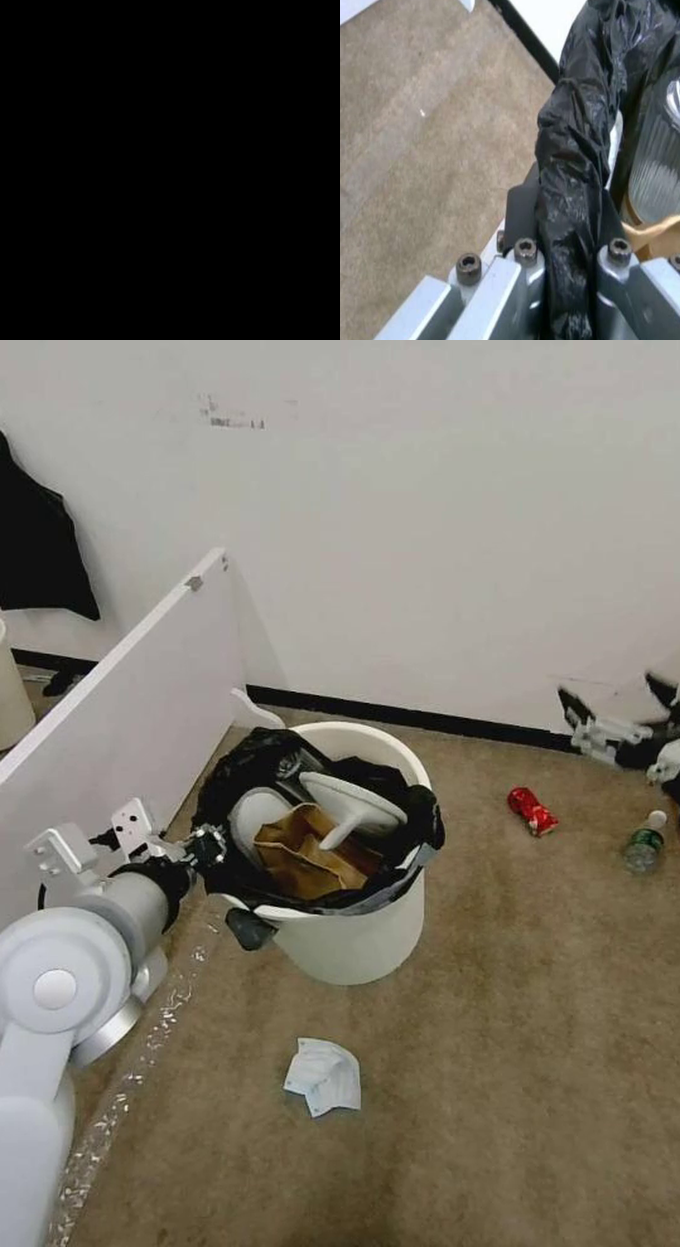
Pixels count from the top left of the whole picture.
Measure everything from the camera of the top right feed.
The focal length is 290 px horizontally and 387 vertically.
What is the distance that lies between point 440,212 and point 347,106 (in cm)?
22.9

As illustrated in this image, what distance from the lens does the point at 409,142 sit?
60.4 centimetres

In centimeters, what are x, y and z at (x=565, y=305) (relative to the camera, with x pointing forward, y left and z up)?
(9.2, -1.9, -3.4)

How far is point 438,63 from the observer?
28.58 inches

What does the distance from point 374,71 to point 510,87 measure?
37.2 centimetres

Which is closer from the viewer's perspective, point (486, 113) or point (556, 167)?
point (556, 167)

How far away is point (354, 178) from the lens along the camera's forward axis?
52.1cm

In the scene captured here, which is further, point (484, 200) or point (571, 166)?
point (484, 200)

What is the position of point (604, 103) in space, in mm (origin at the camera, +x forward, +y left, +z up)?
(121, -41, 22)

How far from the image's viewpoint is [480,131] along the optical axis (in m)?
0.728

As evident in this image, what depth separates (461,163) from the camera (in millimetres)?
661

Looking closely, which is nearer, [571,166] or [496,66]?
[571,166]

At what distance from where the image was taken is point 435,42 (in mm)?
741

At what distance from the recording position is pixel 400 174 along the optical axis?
57.1cm

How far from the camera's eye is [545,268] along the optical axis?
96 mm

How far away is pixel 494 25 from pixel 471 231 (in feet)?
1.748

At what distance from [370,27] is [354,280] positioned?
414 mm
